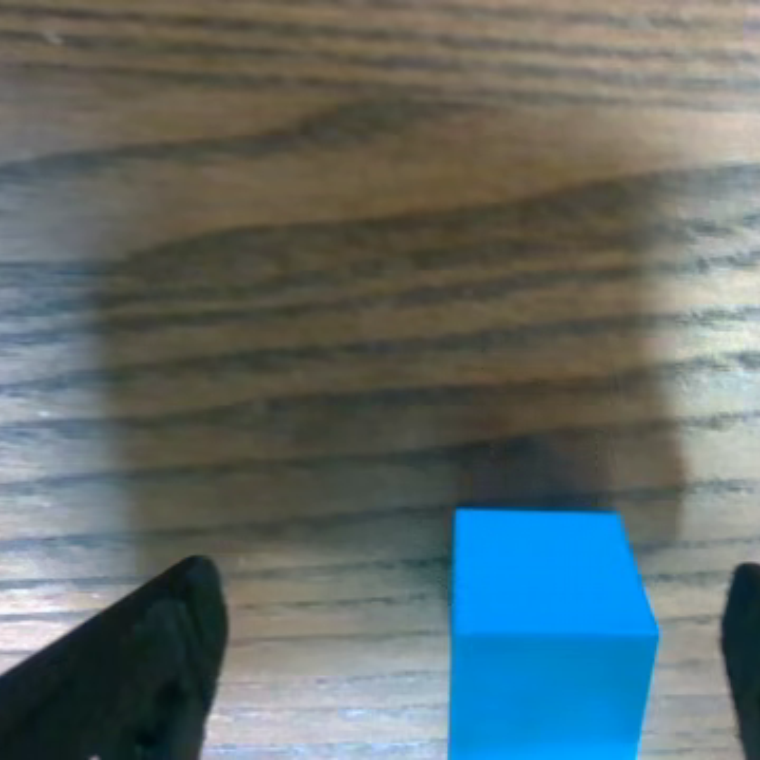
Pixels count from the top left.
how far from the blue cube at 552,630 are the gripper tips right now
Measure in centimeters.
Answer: 1.8
